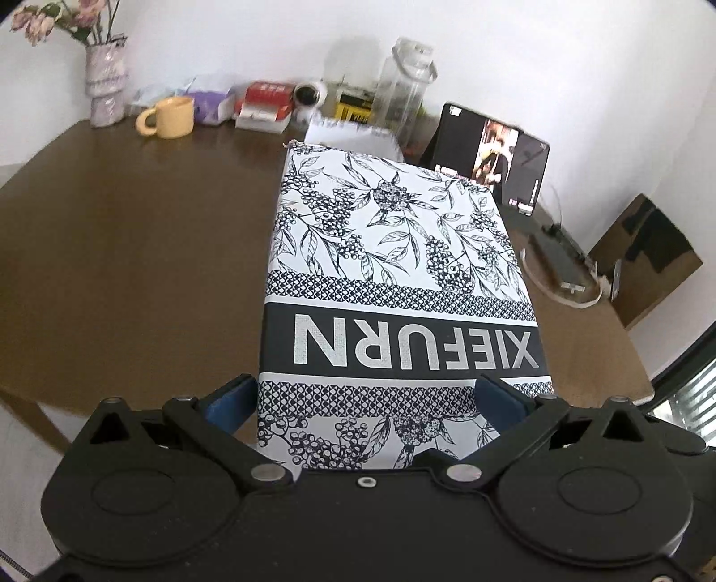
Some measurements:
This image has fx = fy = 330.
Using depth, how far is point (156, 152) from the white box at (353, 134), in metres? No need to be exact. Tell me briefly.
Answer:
0.39 m
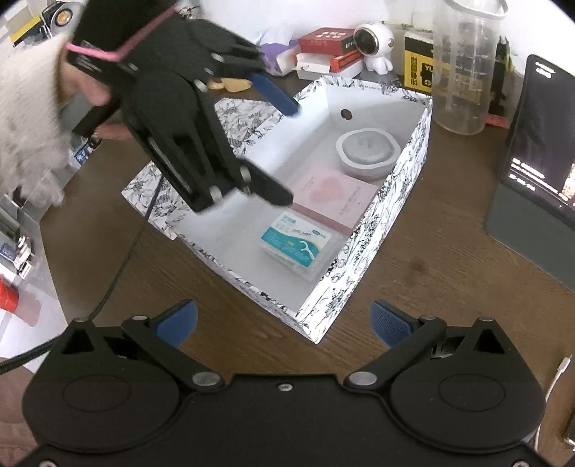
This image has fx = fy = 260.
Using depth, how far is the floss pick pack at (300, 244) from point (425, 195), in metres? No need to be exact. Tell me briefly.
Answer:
0.16 m
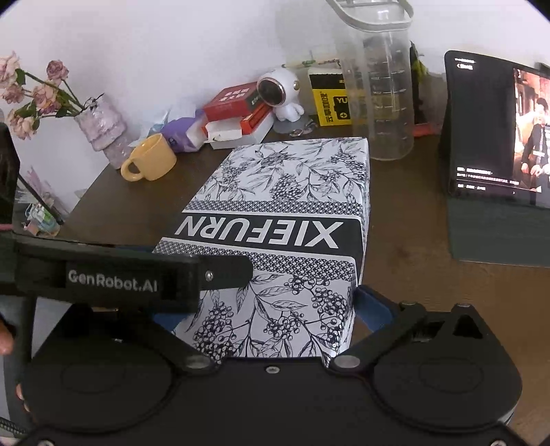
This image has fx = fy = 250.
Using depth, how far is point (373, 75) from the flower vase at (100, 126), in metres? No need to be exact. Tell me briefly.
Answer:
0.56 m
